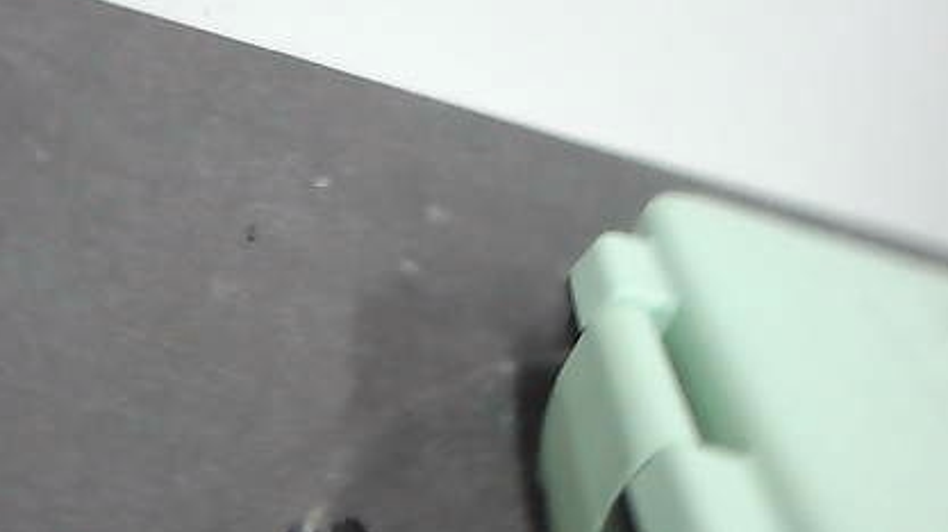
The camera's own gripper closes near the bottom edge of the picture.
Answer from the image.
sideways alignment to the lid at (801, 403) (centimeters; count left as positive) ... -12.9
